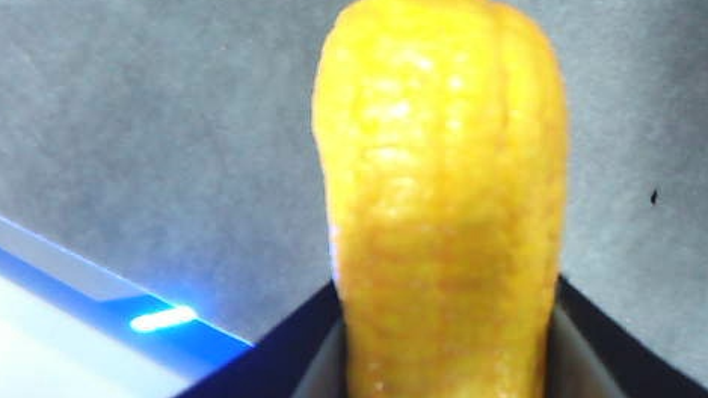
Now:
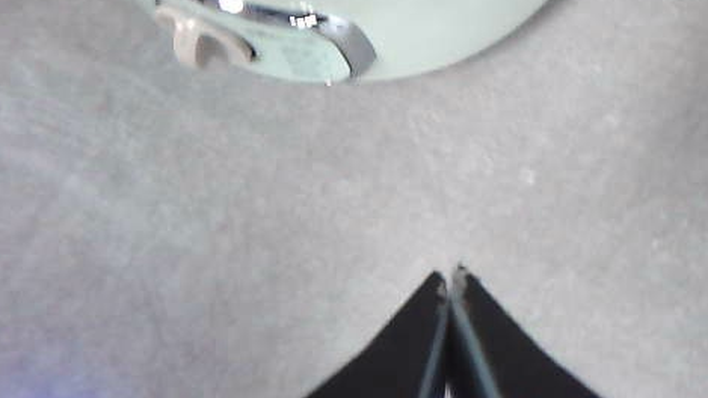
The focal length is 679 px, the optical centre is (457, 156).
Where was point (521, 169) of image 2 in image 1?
out of view
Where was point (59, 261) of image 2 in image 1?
[114, 90]
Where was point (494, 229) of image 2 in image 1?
[601, 27]
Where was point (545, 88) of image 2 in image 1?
out of view
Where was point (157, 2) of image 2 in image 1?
out of view
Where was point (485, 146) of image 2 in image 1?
out of view
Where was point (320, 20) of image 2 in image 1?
out of view
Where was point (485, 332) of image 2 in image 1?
on the gripper
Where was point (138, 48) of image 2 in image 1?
out of view
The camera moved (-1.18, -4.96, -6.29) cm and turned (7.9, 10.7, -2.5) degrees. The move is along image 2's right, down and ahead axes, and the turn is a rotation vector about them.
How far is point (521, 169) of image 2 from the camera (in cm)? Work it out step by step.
Same point in image 1: out of view, so can't triangulate
Depth: about 35.3 cm
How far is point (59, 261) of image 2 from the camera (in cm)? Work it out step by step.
Same point in image 1: (114, 90)
Lens distortion: small
Corrected for the turn = (114, 90) rotated by (-7.9, -10.7, 2.5) degrees = (-60, 162)
Shift in x = -60 - 59 = -119 px
Pixels from centre = -60 - 457 = -517 px
Depth = (focal length * move right - pixels from centre * move ahead) / shift = (679 * (-1.18) - (-517) * (-6.29)) / (-119) = (-801.22 - 3251.93) / (-119) = -4053.15 / (-119) = 34.1 cm
